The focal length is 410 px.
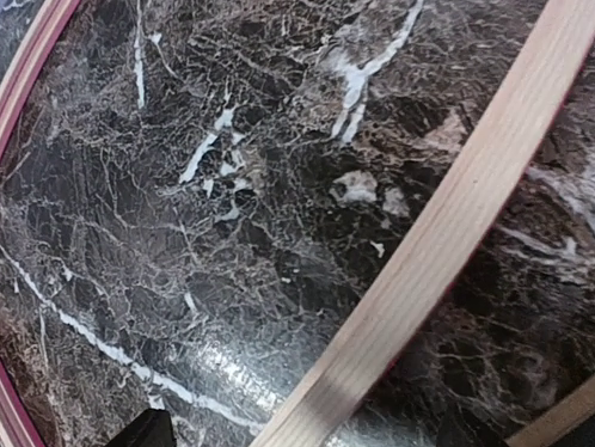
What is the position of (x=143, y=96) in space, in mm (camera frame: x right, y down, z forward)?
(-79, -65, 194)

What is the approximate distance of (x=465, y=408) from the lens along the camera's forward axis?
0.372 ft

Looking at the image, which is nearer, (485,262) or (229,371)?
(485,262)

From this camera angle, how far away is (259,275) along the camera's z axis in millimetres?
151

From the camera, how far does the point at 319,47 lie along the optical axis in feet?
0.501

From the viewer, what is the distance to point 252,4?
6.76 inches

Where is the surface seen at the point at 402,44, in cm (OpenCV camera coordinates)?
(3.8, -6.6, 13.8)

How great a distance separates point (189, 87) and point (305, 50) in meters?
0.060

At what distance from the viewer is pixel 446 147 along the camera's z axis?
0.127 metres

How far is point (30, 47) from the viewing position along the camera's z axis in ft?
0.823

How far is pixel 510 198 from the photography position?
116mm

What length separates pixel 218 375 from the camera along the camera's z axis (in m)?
0.154

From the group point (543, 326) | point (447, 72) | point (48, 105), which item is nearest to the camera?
point (543, 326)

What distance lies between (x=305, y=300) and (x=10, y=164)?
263 millimetres

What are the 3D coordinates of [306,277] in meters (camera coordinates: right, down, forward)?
(0.003, 0.019, 0.143)

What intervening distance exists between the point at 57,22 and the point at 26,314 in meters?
0.214

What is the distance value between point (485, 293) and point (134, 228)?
0.500 feet

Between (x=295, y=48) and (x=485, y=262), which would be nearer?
(x=485, y=262)

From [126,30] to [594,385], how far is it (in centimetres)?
28.0

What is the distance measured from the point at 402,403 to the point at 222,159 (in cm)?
11.6

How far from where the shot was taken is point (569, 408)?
0.096 metres

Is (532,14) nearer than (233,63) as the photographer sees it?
Yes

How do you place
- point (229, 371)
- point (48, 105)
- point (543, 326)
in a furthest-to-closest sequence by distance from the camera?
point (48, 105), point (229, 371), point (543, 326)
